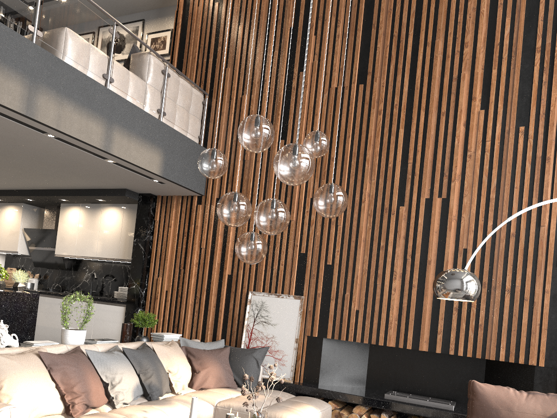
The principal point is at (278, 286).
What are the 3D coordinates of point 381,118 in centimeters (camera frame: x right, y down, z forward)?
(115, -188, 532)

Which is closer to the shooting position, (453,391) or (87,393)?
(87,393)

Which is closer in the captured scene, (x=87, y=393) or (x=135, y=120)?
(x=87, y=393)

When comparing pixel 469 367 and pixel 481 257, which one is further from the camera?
pixel 469 367

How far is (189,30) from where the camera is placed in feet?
21.5

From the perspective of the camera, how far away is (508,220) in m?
3.39

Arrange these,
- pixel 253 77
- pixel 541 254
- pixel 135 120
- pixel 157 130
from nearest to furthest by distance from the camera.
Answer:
1. pixel 541 254
2. pixel 135 120
3. pixel 157 130
4. pixel 253 77

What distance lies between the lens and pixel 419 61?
17.0 ft

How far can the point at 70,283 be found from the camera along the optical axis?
7.80 meters

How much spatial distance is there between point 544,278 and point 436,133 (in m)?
1.85

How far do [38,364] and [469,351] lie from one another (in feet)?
12.7

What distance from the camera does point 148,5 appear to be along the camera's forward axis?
7.41 metres

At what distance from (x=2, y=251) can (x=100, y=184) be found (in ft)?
9.63

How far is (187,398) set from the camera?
433 centimetres

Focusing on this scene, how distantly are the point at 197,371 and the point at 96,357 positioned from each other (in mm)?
1271

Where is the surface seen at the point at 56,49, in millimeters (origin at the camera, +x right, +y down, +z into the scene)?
(-1942, -2073, 4172)

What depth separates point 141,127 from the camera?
16.7ft

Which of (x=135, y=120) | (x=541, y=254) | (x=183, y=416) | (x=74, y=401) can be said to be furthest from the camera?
(x=135, y=120)

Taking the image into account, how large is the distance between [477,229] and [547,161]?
2.88 feet

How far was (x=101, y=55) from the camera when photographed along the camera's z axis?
463 centimetres

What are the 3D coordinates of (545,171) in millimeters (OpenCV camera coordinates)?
(2574, -1105, 4583)

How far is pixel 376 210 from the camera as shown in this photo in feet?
17.3

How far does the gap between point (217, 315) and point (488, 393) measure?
3377mm
